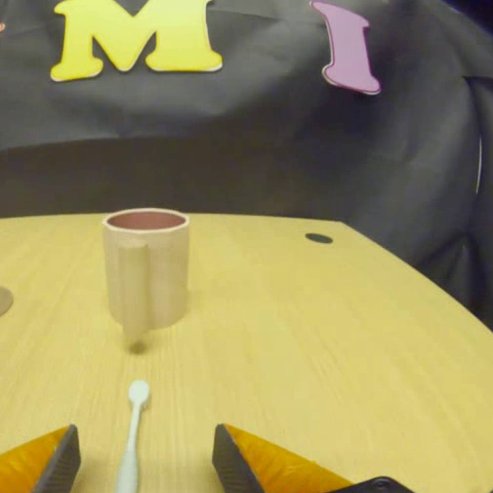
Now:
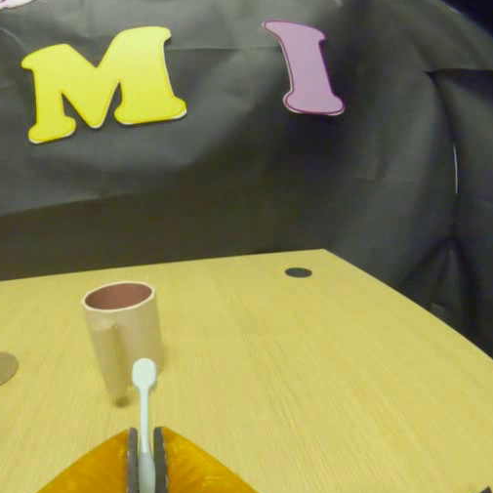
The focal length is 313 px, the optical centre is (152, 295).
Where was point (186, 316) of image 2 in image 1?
[206, 265]
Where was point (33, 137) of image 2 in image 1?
[55, 74]
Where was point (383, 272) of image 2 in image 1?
[402, 253]
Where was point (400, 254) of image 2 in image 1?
[418, 239]
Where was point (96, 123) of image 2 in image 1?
[125, 66]
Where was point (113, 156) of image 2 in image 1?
[139, 99]
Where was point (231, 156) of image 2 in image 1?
[263, 115]
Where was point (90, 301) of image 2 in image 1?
[112, 222]
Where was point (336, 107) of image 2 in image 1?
[373, 87]
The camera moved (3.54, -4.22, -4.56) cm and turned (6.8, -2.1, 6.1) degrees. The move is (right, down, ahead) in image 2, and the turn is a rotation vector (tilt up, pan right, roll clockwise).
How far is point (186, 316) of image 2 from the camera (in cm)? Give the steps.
Match in image 1: (206, 265)
Lens distortion: small
Without the rotation = (206, 265) rotated by (-6.8, 2.1, -6.1) degrees = (216, 296)
Parallax in x = 216 - 186 = 30 px
Pixels from centre = 216 - 152 = 64 px
Depth = (focal length × move right - pixels from centre × move ahead) / parallax = (313 × 3.54 - 64 × (-4.56)) / 30 = (1108.02 - (-291.84)) / 30 = 1399.86 / 30 = 46.7 cm
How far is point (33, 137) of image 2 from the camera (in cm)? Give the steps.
Match in image 1: (55, 74)
Lens distortion: too large to triangulate
Estimated depth ≈ 62.5 cm
